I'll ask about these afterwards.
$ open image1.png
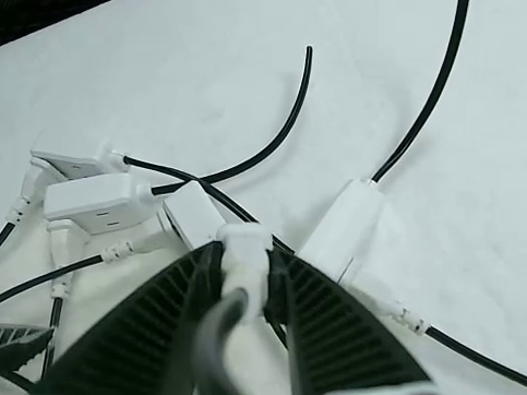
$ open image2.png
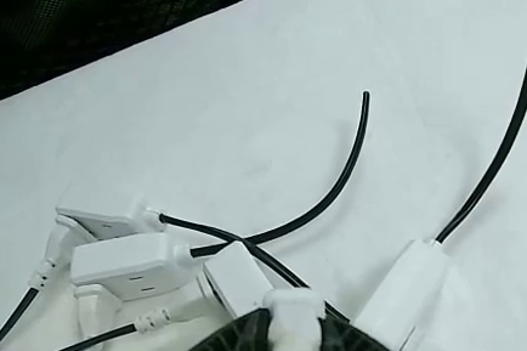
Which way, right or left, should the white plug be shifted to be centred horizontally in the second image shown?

right

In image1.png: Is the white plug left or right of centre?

left

